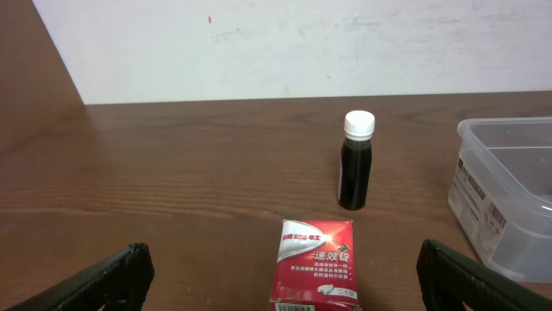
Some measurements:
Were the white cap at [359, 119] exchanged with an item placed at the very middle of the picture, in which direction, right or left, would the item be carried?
right

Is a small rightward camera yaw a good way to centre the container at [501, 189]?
yes

